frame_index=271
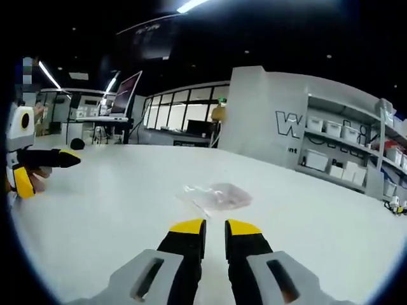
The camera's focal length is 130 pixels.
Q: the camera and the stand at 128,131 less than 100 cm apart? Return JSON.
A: {"answer": true}
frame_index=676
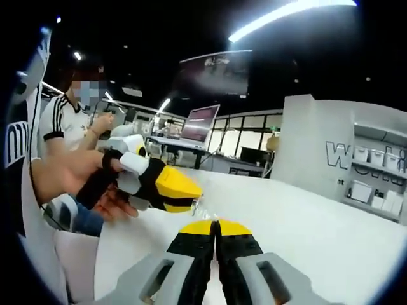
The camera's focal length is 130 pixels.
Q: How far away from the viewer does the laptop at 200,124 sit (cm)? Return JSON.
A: {"answer_cm": 77.9}
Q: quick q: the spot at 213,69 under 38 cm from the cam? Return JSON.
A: {"answer": false}
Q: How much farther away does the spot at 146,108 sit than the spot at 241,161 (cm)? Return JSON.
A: {"answer_cm": 241.2}
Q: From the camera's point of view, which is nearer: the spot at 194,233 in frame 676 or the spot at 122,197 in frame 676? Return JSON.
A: {"answer": "spot at 194,233 in frame 676"}
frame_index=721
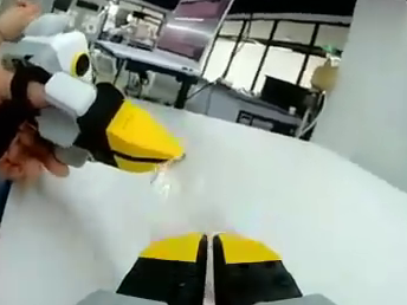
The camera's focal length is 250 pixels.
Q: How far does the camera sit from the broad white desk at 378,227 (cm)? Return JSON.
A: {"answer_cm": 37.8}
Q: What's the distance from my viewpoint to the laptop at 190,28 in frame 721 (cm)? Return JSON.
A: {"answer_cm": 73.2}
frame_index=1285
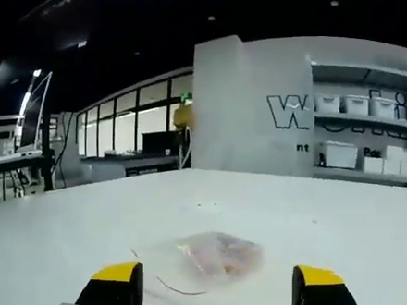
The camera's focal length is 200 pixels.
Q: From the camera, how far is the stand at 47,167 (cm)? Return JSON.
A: {"answer_cm": 56.6}
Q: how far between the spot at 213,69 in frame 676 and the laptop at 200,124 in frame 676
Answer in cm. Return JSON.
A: {"answer_cm": 36.9}
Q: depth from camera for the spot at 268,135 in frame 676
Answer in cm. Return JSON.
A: {"answer_cm": 383.9}
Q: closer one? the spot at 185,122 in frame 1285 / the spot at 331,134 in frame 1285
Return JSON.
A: {"answer": "spot at 331,134 in frame 1285"}
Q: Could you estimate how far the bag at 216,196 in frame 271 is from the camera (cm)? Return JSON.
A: {"answer_cm": 27.2}
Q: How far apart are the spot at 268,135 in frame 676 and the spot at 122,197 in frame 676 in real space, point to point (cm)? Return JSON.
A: {"answer_cm": 420.8}
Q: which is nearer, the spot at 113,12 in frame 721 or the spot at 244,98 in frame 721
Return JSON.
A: {"answer": "spot at 244,98 in frame 721"}
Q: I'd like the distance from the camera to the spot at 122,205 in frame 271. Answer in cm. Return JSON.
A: {"answer_cm": 16.1}
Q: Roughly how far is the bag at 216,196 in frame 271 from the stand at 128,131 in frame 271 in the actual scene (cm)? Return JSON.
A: {"answer_cm": 69.0}
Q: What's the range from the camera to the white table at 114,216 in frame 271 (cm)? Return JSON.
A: {"answer_cm": 13.1}
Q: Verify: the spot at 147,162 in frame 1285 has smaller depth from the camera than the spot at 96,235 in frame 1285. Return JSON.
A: {"answer": false}
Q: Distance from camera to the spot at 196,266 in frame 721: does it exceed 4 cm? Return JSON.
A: {"answer": true}
